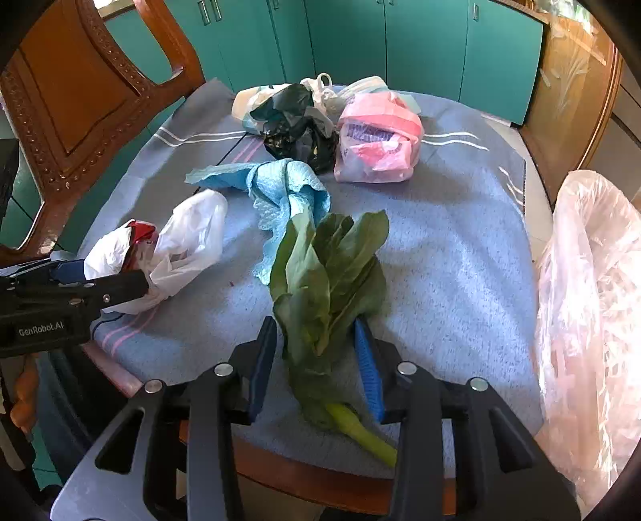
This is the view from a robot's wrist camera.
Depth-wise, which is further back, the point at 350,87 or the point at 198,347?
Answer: The point at 350,87 sits farther back.
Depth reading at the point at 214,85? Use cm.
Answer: Looks like 29.2 centimeters.
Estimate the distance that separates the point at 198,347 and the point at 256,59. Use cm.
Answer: Roughly 105.2 centimeters in a straight line.
